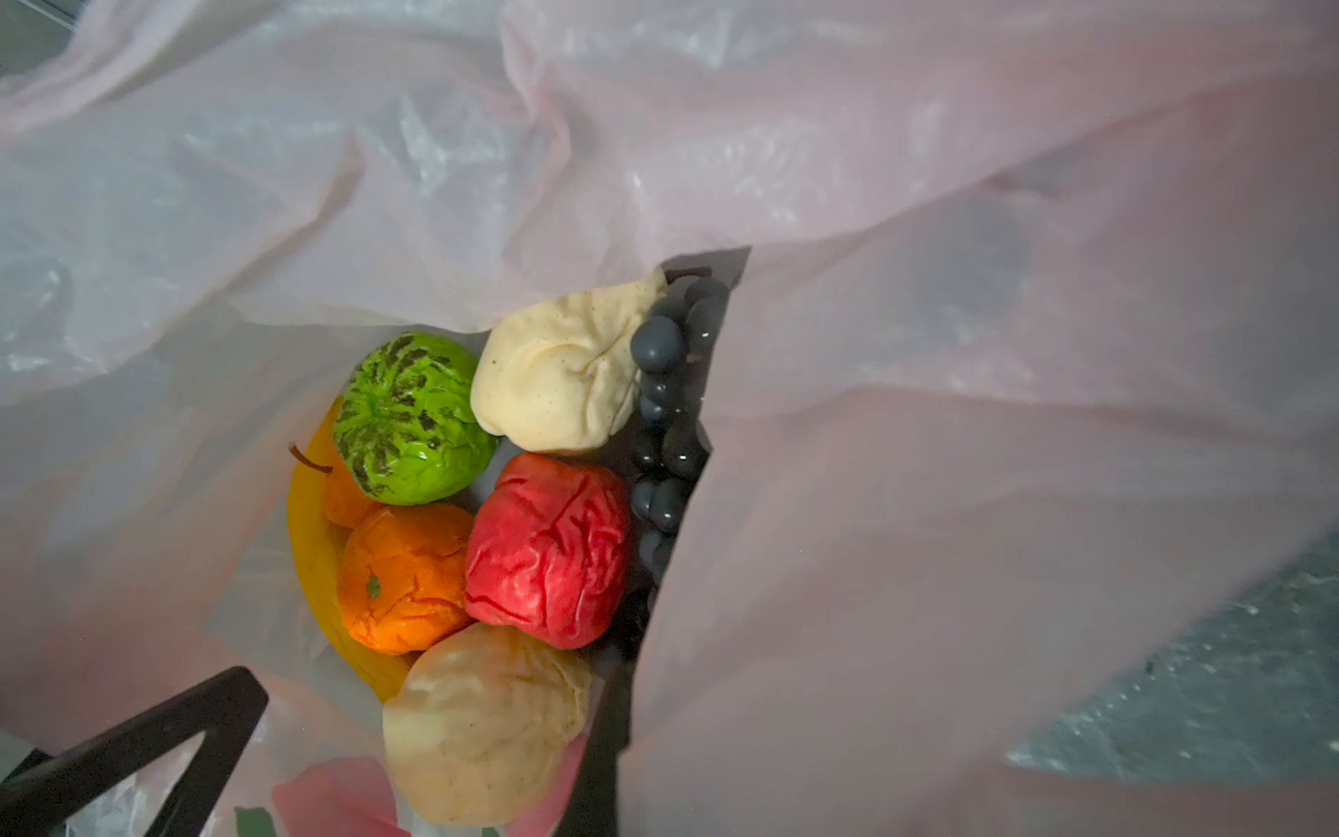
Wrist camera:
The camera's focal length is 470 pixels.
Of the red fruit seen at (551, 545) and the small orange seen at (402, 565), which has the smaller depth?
The red fruit is nearer.
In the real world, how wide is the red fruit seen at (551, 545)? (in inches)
roughly 2.3 in
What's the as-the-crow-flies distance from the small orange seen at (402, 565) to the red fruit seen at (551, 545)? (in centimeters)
They're about 8.7 cm apart.
